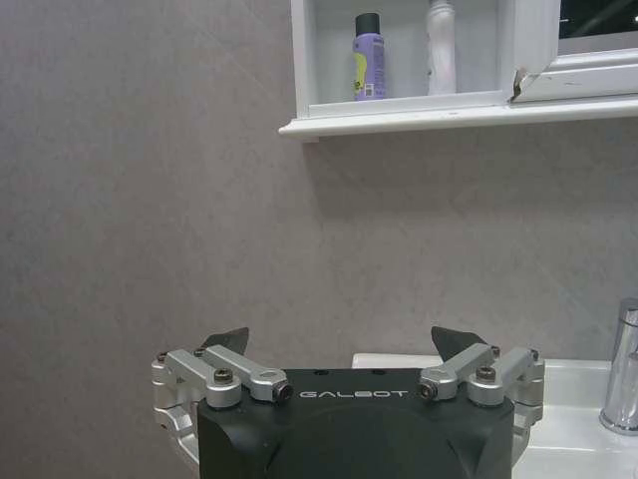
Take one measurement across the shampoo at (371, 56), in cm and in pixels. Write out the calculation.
True span: about 4.2 cm
Endpoints: (354, 57), (384, 56)
Apparent span = sqrt((384 - 354)^2 + (57 - 56)^2) = 30 px
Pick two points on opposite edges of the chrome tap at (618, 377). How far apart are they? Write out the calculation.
True span: about 16.8 cm
Endpoints: (618, 318), (618, 432)
Apparent span = 432 - 318 = 114 px
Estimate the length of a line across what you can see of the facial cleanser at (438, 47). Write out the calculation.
True span: about 3.6 cm
Endpoints: (427, 48), (454, 47)
Apparent span = sqrt((454 - 427)^2 + (48 - 47)^2) = 27 px
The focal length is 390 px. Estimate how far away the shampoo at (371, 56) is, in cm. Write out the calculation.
Distance from the camera = focal length * true span / apparent span = 390 * 4.2 / 30 = 54.6 cm
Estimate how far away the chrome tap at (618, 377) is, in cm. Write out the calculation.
Distance from the camera = focal length * true span / apparent span = 390 * 16.8 / 114 = 57.5 cm
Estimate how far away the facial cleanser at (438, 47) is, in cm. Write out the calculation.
Distance from the camera = focal length * true span / apparent span = 390 * 3.6 / 27 = 52.0 cm
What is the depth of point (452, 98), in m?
0.50
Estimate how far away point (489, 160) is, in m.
0.60
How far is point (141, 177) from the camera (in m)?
0.72
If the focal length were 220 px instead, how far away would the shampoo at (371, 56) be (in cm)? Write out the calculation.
Distance from the camera = focal length * true span / apparent span = 220 * 4.2 / 30 = 30.8 cm
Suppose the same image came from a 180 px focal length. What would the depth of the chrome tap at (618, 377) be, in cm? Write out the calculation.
Distance from the camera = focal length * true span / apparent span = 180 * 16.8 / 114 = 26.5 cm
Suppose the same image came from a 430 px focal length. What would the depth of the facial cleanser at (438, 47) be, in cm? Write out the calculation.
Distance from the camera = focal length * true span / apparent span = 430 * 3.6 / 27 = 57.3 cm
